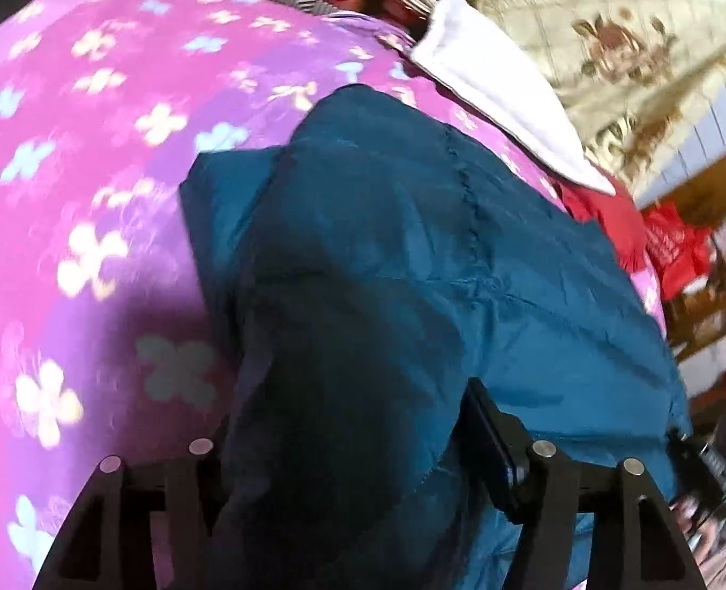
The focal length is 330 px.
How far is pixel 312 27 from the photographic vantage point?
323 mm

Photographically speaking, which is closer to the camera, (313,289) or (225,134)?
(313,289)

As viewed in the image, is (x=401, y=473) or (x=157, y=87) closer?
(x=401, y=473)

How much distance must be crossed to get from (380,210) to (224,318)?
0.265 feet

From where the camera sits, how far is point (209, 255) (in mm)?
138

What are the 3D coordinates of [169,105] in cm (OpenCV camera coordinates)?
(-14.2, -13.9, 18.2)

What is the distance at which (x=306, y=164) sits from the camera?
13.4 centimetres

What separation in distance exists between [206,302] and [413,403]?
0.115m

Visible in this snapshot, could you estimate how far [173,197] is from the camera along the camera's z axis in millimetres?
162

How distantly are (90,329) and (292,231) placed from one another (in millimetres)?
111

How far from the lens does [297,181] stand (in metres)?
0.128

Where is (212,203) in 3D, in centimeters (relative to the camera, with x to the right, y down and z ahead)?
(-7.0, -4.3, 13.8)

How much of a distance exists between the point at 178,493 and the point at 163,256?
12.9 centimetres

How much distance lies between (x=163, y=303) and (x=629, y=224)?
2.438 ft

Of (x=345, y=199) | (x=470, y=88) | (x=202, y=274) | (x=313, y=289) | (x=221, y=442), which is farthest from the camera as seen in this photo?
(x=470, y=88)

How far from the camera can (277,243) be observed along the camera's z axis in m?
0.111

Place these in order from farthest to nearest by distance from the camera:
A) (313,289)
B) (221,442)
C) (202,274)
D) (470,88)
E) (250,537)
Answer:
(470,88) > (202,274) > (313,289) > (221,442) > (250,537)

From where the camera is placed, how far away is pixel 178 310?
143 millimetres

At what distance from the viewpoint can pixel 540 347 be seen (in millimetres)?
138

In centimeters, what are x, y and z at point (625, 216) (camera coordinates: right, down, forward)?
(50.9, -15.8, 48.2)

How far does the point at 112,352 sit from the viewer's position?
4.68 inches

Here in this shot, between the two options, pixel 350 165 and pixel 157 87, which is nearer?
pixel 350 165
